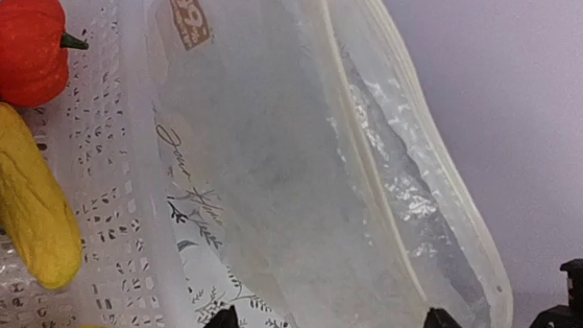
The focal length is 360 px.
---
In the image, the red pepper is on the left.
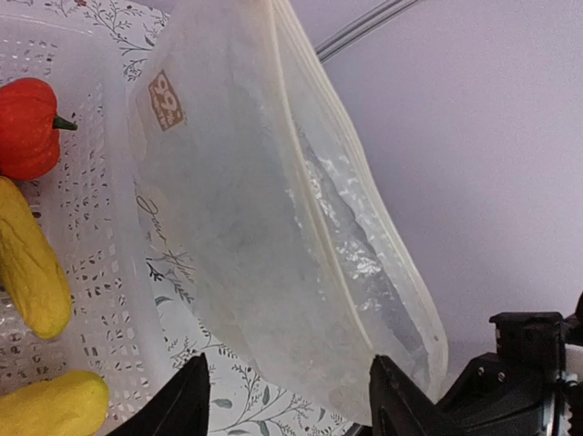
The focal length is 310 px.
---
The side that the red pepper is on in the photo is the left.
